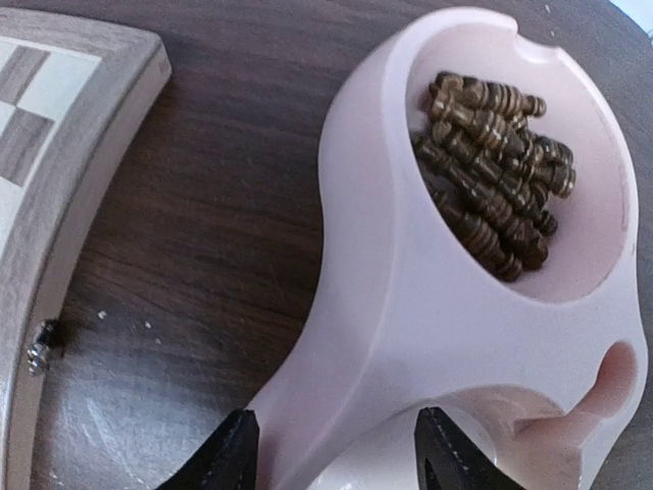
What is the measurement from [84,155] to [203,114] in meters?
0.057

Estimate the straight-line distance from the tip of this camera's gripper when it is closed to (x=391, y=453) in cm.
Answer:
4.3

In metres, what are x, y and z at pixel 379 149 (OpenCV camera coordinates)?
(0.014, -0.028, 0.102)

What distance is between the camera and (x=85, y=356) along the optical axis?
11.6 centimetres

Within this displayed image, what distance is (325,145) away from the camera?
0.459 feet

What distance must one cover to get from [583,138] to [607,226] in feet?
0.163

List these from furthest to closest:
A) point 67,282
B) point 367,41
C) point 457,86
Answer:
point 367,41, point 457,86, point 67,282

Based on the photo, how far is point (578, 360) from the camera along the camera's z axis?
0.100 metres

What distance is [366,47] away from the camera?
164 millimetres

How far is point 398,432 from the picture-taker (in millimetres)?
117

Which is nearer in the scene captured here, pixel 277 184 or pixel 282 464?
pixel 282 464

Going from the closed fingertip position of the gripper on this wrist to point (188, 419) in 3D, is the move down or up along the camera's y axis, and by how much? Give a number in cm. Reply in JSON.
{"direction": "down", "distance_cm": 1.8}

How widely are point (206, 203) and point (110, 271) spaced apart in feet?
0.167

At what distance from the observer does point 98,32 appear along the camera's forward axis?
114mm

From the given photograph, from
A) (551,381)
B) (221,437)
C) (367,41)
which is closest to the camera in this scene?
(221,437)

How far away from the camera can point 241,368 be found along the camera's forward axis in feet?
0.422

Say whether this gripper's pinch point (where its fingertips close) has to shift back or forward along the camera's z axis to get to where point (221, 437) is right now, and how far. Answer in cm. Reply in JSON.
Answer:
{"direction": "back", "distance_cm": 1.8}

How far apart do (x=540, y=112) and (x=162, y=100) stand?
0.616 feet

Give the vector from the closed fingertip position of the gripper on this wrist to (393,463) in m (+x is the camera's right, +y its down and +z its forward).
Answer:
(0.023, 0.033, 0.024)

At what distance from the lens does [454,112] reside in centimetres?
14.0

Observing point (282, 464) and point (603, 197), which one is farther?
point (603, 197)

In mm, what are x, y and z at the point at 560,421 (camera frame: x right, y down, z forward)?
(87, 68, 99)

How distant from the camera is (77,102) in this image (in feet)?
0.354

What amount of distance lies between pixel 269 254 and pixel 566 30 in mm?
307

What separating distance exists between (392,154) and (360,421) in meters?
0.075

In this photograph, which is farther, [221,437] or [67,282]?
[67,282]

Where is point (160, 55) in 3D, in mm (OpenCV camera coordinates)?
(-75, -82, 125)
